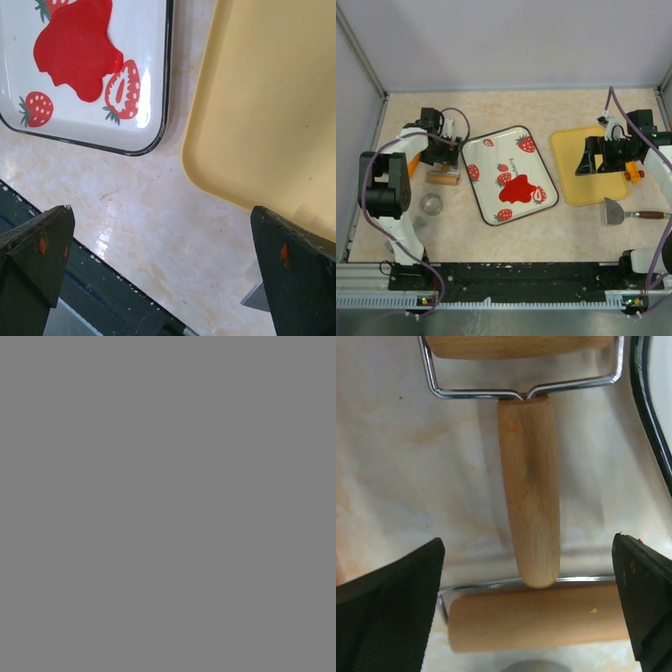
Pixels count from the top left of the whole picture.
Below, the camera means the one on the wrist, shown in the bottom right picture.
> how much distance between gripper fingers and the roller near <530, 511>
2.3 centimetres.
